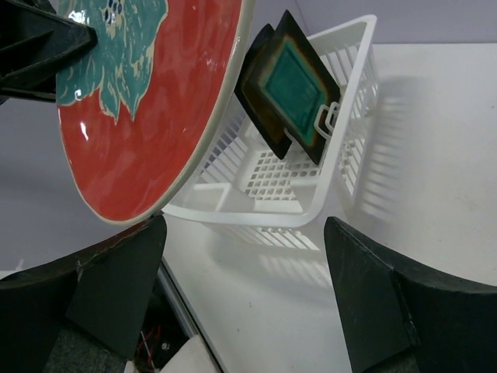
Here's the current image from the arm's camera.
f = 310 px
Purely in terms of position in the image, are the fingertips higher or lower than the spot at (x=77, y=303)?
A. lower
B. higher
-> B
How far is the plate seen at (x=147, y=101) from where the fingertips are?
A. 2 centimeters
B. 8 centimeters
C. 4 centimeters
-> B
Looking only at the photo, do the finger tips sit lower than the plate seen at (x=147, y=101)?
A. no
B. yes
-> B
